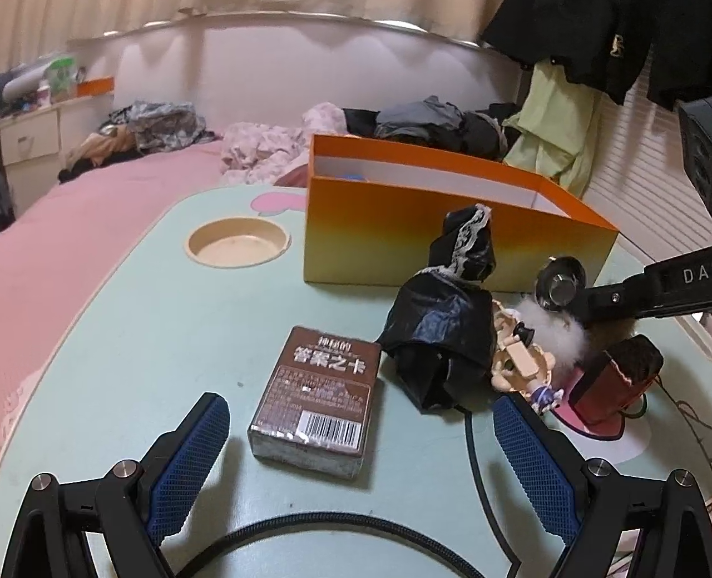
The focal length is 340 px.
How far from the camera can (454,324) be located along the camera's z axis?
13.7cm

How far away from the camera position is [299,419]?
11.1 centimetres

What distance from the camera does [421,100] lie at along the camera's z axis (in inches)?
46.66

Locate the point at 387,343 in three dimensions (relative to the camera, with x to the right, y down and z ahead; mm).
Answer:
(13, 24, 146)

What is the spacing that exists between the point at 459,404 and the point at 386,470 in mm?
51

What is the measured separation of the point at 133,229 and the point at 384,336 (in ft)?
2.279

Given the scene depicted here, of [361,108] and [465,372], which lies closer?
[465,372]

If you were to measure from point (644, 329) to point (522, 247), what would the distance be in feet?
0.546

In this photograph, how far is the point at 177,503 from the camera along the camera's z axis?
0.219 feet

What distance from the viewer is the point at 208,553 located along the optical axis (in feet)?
0.262

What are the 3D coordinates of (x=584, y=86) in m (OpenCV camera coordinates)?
(0.738, -0.667, 0.785)

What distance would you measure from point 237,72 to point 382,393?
1.460m

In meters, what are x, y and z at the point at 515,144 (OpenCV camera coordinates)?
(0.591, -0.544, 1.096)

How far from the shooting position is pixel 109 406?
0.117 m

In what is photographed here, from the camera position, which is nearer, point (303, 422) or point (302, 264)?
point (303, 422)

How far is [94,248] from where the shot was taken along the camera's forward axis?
1.780 feet

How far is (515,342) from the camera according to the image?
0.149 meters

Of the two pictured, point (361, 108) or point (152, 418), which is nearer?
point (152, 418)

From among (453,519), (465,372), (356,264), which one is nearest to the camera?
(453,519)

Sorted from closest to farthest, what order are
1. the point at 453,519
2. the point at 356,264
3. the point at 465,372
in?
the point at 453,519
the point at 465,372
the point at 356,264

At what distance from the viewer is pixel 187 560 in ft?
0.248

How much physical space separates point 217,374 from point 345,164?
0.224 m

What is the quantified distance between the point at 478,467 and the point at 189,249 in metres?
0.228
